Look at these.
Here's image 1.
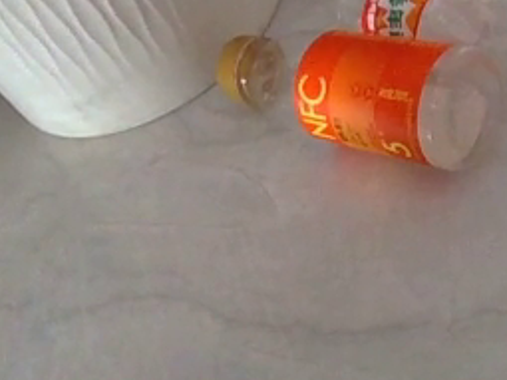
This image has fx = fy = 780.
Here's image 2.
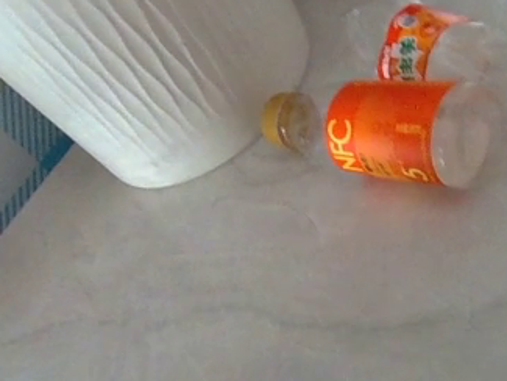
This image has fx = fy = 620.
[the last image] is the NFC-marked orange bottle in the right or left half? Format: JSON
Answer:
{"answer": "right"}
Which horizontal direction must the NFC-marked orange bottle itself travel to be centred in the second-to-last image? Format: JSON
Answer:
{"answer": "left"}
